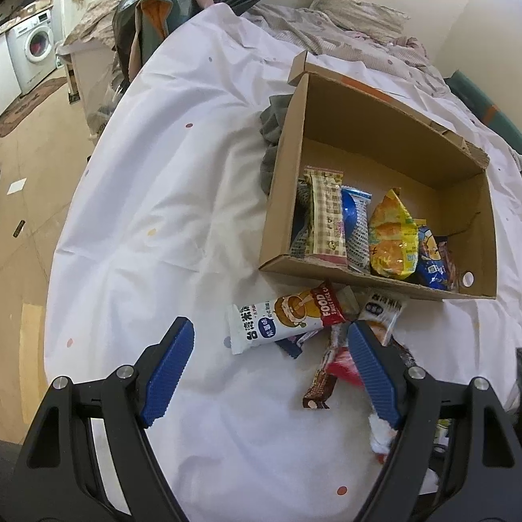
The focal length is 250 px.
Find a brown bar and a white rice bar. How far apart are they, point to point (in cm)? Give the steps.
Brown bar: pixel (323, 382), depth ≈ 19.1 cm
White rice bar: pixel (283, 319), depth ≈ 20.4 cm
Difference in the image plane ≈ 6.5 cm
Depth difference = 20.4 - 19.1 = 1.3 cm
Total distance = sqrt(difference in the image plane^2 + depth difference^2) = sqrt(6.5^2 + 1.3^2) = 6.6 cm
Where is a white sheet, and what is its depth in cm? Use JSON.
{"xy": [172, 209], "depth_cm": 24.9}
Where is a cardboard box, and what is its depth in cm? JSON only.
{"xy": [393, 133], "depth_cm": 23.9}
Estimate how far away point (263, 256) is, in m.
0.228
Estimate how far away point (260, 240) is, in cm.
25.8
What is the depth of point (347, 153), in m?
0.296
